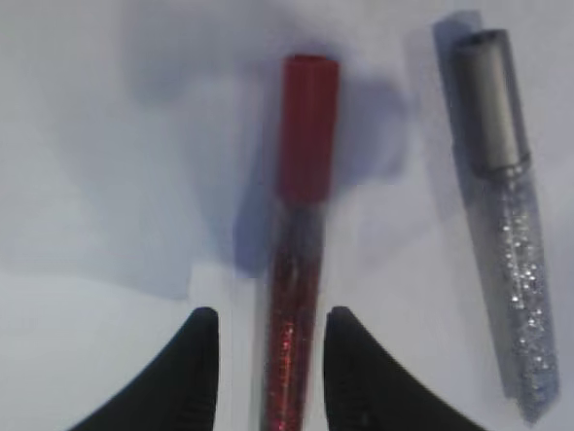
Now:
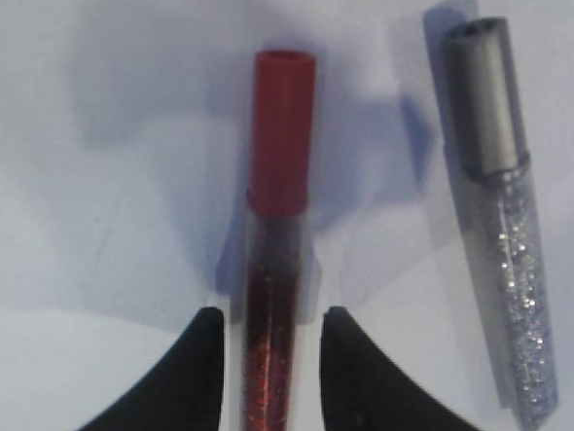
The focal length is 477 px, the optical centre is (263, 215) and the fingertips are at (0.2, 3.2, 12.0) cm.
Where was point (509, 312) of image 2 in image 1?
[512, 301]
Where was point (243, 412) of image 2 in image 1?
[265, 388]
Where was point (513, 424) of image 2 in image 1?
[516, 412]
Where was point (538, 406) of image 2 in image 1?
[540, 393]
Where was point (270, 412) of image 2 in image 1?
[291, 389]
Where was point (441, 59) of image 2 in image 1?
[450, 66]
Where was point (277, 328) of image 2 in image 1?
[300, 308]
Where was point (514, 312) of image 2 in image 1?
[517, 301]
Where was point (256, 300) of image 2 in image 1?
[280, 280]
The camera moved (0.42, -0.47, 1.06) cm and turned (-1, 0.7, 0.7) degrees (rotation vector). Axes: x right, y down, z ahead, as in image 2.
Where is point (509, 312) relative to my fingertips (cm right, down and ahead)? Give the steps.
In image 1: (512, 301)
Lens distortion: small
Without the rotation = (512, 301) rotated by (1, -0.7, -0.7) degrees = (505, 289)
Disparity in y = 289 - 312 = -23 px
Pixels from centre = 289 - 215 = 74 px
Depth = (focal length * move down - pixels from centre * move ahead) / disparity = (477 * (-0.47) - 74 * 1.06) / (-23) = (-224.19 - 78.44) / (-23) = -302.63 / (-23) = 13.2 cm
Right of the camera = (x - centre x) * depth / focal length = (509 - 263) * 13.2 / 477 = 6.8 cm
Down from the camera = (y - centre y) * depth / focal length = (312 - 215) * 13.2 / 477 = 2.7 cm
Offset = (right, down, depth) - fingertips = (6.8, 2.7, 13.2) - (0.2, 3.2, 12.0) = (6.6, -0.5, 1.2) cm
Between the fingers? no
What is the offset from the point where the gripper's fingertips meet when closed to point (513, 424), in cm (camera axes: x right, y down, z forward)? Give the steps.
In image 1: (516, 412)
Lens distortion: small
Without the rotation = (516, 412) rotated by (1, -0.7, -0.7) degrees = (509, 398)
Disparity in y = 398 - 424 = -26 px
Pixels from centre = 398 - 215 = 183 px
Depth = (focal length * move down - pixels from centre * move ahead) / disparity = (477 * (-0.47) - 183 * 1.06) / (-26) = (-224.19 - 193.98) / (-26) = -418.17 / (-26) = 16.1 cm
Right of the camera = (x - centre x) * depth / focal length = (513 - 263) * 16.1 / 477 = 8.4 cm
Down from the camera = (y - centre y) * depth / focal length = (424 - 215) * 16.1 / 477 = 7.1 cm
Offset = (right, down, depth) - fingertips = (8.4, 7.1, 16.1) - (0.2, 3.2, 12.0) = (8.2, 3.9, 4.1) cm
Between the fingers? no
